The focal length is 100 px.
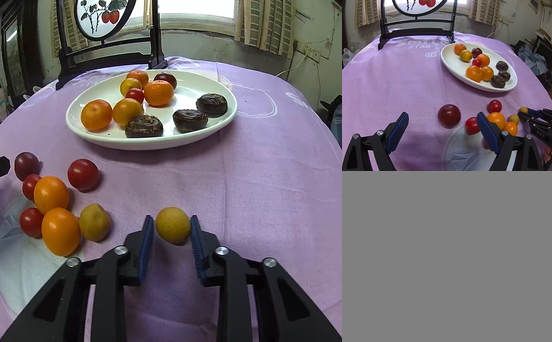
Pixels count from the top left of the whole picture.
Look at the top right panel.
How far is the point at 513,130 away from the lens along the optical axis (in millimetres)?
127

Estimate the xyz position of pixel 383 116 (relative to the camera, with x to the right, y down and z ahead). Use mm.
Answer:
(-118, 58, 142)

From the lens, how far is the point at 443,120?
13.7 cm

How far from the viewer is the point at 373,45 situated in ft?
1.113

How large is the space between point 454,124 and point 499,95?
15.1 cm

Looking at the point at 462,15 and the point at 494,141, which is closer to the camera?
the point at 494,141

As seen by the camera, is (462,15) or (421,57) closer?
(421,57)

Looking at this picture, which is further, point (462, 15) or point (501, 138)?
point (462, 15)

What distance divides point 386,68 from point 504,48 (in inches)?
23.93

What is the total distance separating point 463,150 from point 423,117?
0.091 metres

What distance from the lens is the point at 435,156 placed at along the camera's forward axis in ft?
0.376

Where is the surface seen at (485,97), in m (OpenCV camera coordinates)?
(0.091, 0.028, 0.210)

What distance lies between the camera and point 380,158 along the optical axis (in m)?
0.037

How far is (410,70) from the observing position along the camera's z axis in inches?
9.53

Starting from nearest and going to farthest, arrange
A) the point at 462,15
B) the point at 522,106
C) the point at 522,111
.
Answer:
the point at 522,111 → the point at 522,106 → the point at 462,15

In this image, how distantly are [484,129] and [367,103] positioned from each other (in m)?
0.223

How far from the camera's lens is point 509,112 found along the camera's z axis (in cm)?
18.8

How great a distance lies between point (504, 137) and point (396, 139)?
0.323 ft

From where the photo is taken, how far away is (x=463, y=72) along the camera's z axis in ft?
0.838

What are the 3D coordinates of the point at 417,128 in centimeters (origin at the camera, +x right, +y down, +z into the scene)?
(-4.9, 7.3, 14.2)

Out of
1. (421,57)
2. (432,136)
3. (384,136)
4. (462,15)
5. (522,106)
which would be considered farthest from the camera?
(462,15)

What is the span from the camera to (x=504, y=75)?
0.809ft

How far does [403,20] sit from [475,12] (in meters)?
0.747
